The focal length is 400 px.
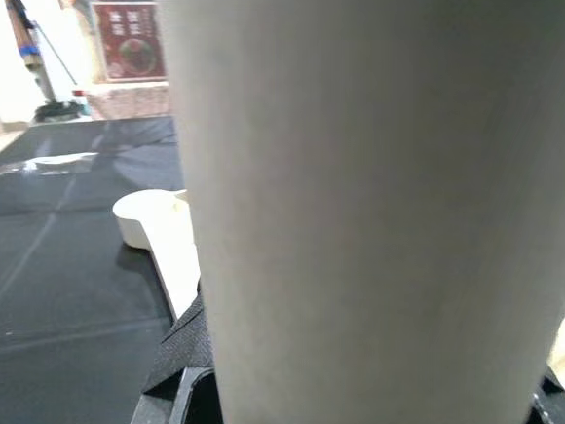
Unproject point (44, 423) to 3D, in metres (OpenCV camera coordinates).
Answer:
(-0.140, 0.125, 0.236)

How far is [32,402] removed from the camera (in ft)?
0.81

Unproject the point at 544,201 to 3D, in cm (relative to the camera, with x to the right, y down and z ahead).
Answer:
(2.9, -0.1, 4.3)

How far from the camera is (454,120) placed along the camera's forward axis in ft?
0.13

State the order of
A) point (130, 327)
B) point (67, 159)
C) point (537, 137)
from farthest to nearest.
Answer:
point (67, 159), point (130, 327), point (537, 137)

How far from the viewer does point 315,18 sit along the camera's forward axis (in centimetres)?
3.8

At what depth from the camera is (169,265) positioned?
1.053 ft

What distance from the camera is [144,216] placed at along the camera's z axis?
1.181ft

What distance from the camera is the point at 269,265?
5.0 cm

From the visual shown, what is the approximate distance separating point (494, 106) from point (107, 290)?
35.0 cm

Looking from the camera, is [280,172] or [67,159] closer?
[280,172]

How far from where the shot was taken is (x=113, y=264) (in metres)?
0.37

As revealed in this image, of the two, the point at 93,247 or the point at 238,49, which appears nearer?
the point at 238,49

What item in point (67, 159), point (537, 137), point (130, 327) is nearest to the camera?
point (537, 137)

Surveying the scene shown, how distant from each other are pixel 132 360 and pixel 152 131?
508 millimetres

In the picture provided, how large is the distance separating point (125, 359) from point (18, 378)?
6.7 centimetres

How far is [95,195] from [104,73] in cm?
74.8

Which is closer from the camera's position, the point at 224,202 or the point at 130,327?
the point at 224,202

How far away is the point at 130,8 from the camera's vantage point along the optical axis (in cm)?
100.9

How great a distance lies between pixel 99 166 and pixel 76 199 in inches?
3.92

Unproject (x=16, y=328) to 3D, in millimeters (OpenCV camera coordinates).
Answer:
(-203, 89, 303)

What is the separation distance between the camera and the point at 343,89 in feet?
0.13

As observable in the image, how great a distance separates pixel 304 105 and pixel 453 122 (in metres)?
0.01
